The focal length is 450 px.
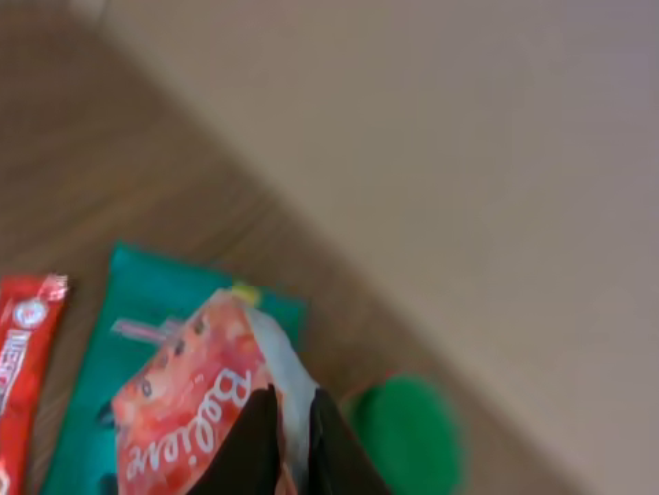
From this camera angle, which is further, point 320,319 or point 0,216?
point 320,319

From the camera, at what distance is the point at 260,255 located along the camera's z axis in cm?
35.6

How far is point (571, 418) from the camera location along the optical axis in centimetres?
38.6

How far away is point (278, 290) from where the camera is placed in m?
0.348

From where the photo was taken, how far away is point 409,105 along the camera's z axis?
326mm

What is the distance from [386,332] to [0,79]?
35.7cm

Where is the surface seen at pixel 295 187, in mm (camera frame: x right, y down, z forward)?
(-31, -54, 402)

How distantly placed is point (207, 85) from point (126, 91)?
0.229ft

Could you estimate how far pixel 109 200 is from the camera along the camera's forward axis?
11.67 inches

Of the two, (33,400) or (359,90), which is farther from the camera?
(359,90)

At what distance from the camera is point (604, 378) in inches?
14.08

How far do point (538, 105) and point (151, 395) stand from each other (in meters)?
0.288

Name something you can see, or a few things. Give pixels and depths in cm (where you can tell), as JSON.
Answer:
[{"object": "red-and-pink snack pouch", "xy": [195, 404]}, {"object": "red stick sachet", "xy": [3, 378], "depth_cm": 20.0}, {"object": "green packet", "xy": [100, 399], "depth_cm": 22.8}]

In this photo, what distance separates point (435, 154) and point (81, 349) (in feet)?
0.877

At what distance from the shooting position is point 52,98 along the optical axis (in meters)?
0.312

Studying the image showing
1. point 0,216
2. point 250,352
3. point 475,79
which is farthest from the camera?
point 475,79

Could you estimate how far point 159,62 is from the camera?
1.309 feet

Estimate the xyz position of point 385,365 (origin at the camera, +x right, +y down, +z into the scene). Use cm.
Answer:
(4.5, 9.8, 37.6)
